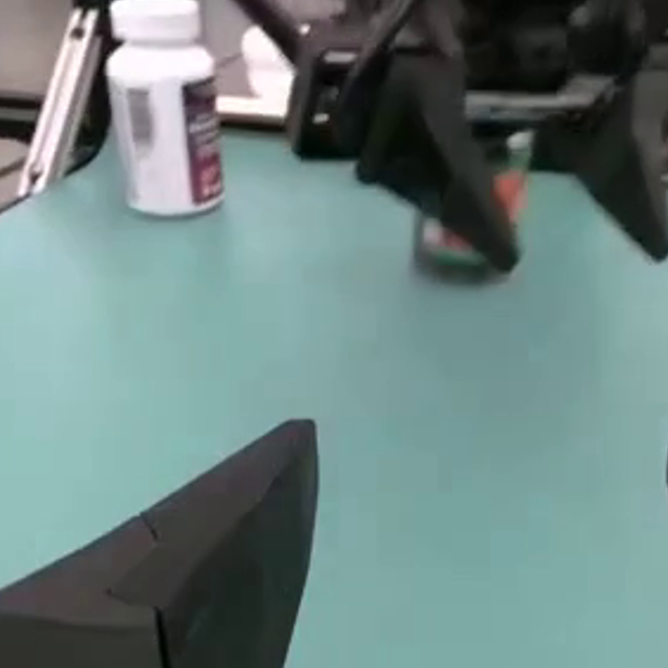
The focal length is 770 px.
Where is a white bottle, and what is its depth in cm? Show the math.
Position in the image: (159, 67)
Edge pixels: (112, 109), (214, 101)
Size in pixels = sqrt((214 - 112)**2 + (109 - 101)**2) = 102 px
Physical size ~ 6.1 cm
Distance from the camera = focal length * physical size / size in pixels = 770 * 6.1 / 102 = 46.0 cm
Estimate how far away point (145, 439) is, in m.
0.313
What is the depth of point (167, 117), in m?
0.469
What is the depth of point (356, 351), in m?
0.377
